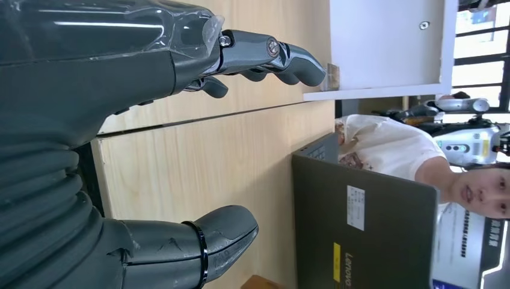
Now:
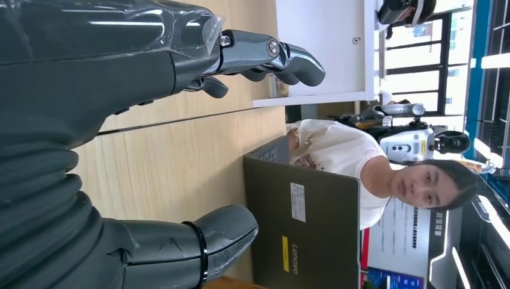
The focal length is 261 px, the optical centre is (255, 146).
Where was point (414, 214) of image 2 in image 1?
[464, 220]
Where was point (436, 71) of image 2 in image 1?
[500, 62]
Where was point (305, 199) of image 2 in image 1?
[365, 205]
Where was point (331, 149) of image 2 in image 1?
[381, 147]
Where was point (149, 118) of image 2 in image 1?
[201, 112]
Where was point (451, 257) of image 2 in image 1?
[507, 271]
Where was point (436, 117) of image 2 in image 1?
[498, 114]
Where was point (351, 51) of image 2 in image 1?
[417, 38]
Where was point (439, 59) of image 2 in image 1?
[505, 48]
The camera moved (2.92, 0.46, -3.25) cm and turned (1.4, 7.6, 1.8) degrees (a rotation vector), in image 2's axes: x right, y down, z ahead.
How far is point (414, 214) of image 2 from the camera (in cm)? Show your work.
Same point in image 1: (464, 220)
Lens distortion: small
Corrected for the turn = (464, 220) rotated by (-1.4, -7.6, -1.8) degrees = (416, 214)
Parallax in x = 416 − 414 = 2 px, too small to triangulate
Depth ≈ 498.4 cm
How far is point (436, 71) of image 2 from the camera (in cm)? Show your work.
Same point in image 1: (500, 62)
Lens distortion: small
Corrected for the turn = (500, 62) rotated by (-1.4, -7.6, -1.8) degrees = (438, 71)
Parallax in x = 438 − 436 = 2 px, too small to triangulate
Depth ≈ 484.7 cm
